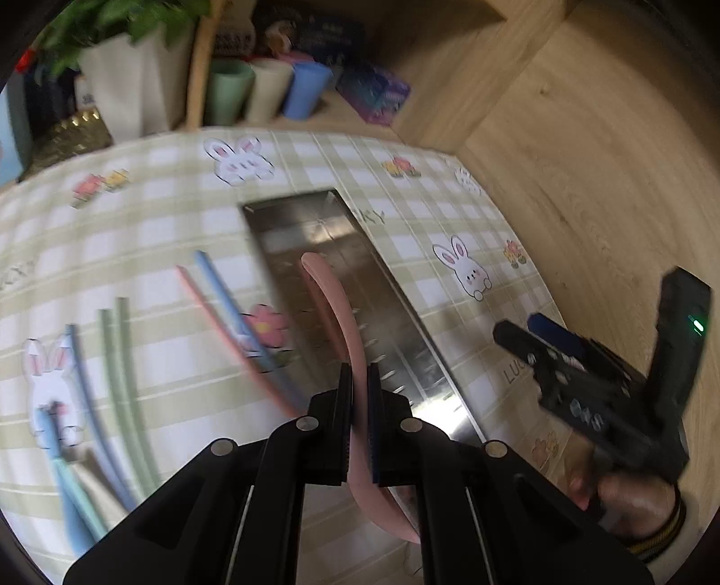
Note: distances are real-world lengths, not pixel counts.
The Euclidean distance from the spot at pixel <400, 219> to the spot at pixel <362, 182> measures 74 millimeters.
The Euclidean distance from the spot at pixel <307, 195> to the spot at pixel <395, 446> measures 224 millimeters.
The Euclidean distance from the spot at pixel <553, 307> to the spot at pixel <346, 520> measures 486 millimeters.
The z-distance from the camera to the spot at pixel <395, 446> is 70 millimeters.
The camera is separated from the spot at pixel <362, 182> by 349 millimeters.
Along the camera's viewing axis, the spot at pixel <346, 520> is 159 millimeters out.
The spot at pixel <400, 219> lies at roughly 341 millimeters from the camera.
